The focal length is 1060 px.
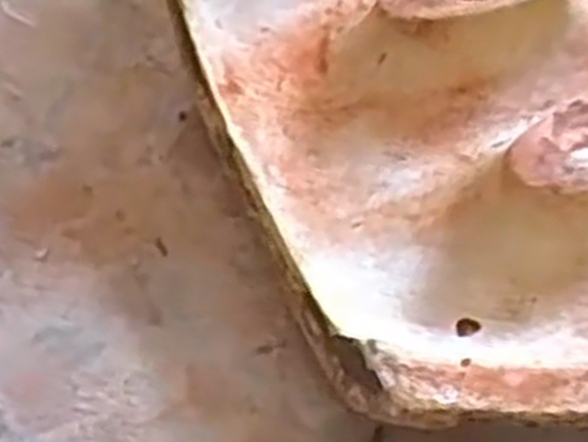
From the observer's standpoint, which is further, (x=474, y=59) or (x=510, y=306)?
(x=474, y=59)

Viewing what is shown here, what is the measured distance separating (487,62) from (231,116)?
10.1 cm

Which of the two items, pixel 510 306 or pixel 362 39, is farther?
pixel 362 39

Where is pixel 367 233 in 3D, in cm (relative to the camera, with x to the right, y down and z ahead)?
(2.7, 0.5, 38.4)

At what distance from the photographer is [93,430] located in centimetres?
37.7

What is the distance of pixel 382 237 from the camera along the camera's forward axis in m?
0.382

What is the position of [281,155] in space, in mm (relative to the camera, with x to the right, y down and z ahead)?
(-5, -25, 408)

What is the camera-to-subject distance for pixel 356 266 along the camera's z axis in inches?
14.71

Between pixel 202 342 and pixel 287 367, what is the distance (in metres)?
0.034

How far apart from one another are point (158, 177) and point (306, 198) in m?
0.076

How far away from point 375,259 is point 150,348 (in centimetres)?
9.1

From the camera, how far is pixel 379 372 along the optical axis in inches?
12.07

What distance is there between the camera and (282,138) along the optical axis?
41.3 centimetres

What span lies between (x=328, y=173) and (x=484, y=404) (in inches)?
5.25

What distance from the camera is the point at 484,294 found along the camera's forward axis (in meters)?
0.354

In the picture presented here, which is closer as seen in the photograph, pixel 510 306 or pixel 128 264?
pixel 510 306

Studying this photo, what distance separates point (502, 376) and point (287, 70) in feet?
0.591

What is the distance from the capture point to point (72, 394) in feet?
1.267

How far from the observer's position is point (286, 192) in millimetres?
398

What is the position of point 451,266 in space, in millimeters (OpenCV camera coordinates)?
(54, 16, 365)

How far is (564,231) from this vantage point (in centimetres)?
34.9
